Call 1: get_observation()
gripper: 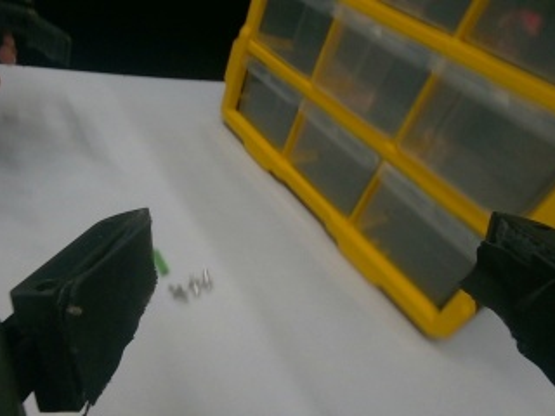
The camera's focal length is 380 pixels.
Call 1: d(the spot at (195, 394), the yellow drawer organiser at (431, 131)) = 0.261 meters
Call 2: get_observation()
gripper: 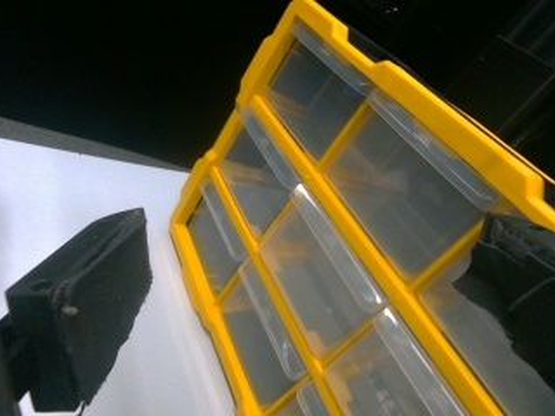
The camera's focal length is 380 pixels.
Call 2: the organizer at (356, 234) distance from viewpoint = 0.275 meters
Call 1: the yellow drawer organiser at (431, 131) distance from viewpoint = 0.305 meters
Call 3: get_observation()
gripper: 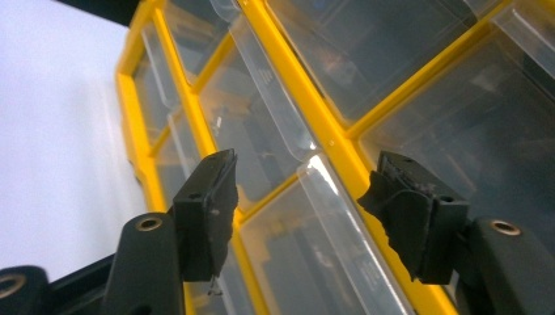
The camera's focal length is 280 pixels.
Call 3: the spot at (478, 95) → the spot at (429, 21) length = 0.039 meters
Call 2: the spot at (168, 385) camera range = 0.336 meters
